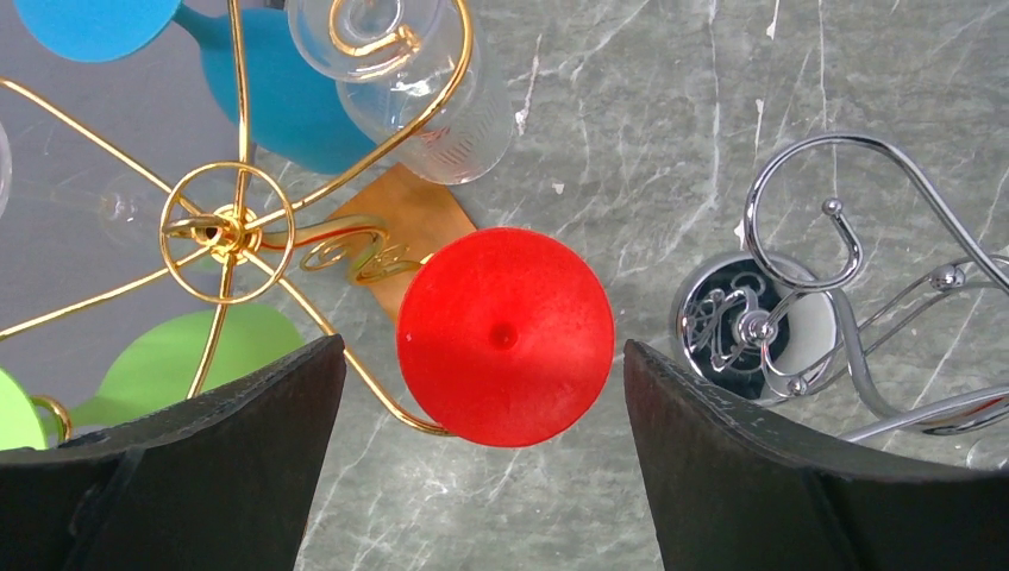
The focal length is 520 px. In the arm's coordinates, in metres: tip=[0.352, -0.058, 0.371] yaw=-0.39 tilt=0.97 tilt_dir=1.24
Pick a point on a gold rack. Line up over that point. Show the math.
Gold rack: pixel (225, 232)
Where the gripper would land: (492, 346)
Error right in the picture ≈ -0.101 m
Error up in the picture ≈ 0.041 m
Picture right, in the arm's axes = (cos(yaw), sin(yaw)) = (cos(-0.39), sin(-0.39)) = (0.925, -0.380)
Picture up, in the arm's axes = (-sin(yaw), cos(yaw)) = (0.380, 0.925)
Move = error right * picture right + error up * picture up = -0.101 * (0.925, -0.380) + 0.041 * (0.380, 0.925) = (-0.078, 0.076) m
Goal = tip + move = (0.352, -0.058) + (-0.078, 0.076) = (0.274, 0.018) m
Distance to move = sqrt((-0.078)^2 + 0.076^2) = 0.109 m
Lined up before the move (within 0.02 m)? 0.109 >= 0.02, so no
